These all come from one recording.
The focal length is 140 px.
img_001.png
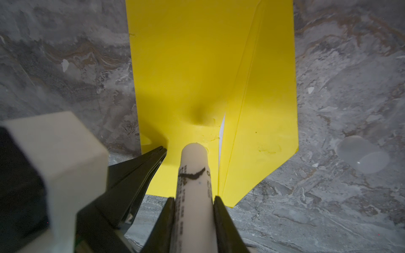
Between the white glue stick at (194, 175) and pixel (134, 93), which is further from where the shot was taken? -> pixel (134, 93)
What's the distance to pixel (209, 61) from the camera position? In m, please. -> roughly 0.127 metres
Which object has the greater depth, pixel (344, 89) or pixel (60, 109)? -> pixel (60, 109)
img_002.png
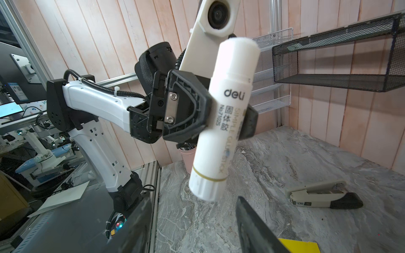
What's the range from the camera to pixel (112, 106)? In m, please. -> roughly 0.276 metres
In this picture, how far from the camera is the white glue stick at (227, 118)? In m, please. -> roughly 0.078 metres
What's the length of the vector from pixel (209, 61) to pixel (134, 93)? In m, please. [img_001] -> roughly 0.082 metres
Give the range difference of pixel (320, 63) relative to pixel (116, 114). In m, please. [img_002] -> roughly 0.269 metres
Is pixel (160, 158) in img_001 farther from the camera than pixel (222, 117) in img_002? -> yes
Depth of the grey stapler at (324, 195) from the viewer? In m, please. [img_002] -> roughly 0.365 metres
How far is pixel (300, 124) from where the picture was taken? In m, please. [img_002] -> roughly 0.695 metres
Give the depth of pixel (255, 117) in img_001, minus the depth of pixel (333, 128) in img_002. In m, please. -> -0.406 metres
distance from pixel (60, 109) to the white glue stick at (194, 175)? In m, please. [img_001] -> roughly 0.177 metres
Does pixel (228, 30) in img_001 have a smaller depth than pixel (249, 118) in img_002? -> no
